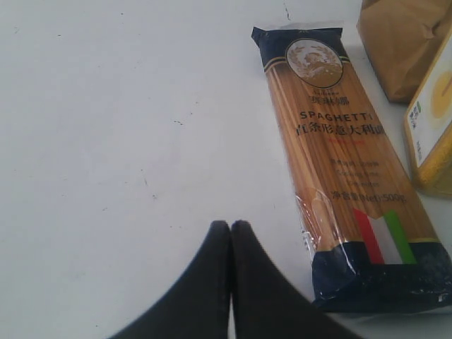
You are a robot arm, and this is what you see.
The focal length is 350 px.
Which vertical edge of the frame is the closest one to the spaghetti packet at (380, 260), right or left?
right

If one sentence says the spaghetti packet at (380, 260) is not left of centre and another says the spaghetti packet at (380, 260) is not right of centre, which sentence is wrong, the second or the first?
the second

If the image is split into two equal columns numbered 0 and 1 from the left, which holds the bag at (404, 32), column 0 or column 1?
column 1

